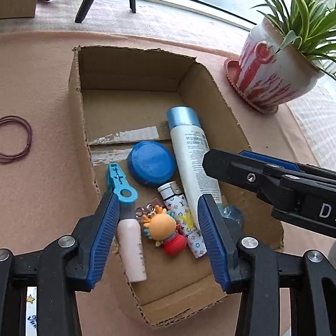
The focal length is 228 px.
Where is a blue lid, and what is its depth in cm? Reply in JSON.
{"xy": [151, 161], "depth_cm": 23.2}
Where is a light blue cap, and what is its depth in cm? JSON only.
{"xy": [183, 116], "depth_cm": 25.9}
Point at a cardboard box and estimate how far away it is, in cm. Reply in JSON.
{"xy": [79, 122], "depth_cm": 18.0}
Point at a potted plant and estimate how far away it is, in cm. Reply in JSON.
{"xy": [271, 78], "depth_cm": 33.6}
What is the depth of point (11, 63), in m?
0.24
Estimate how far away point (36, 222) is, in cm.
16.9
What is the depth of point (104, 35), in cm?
33.3
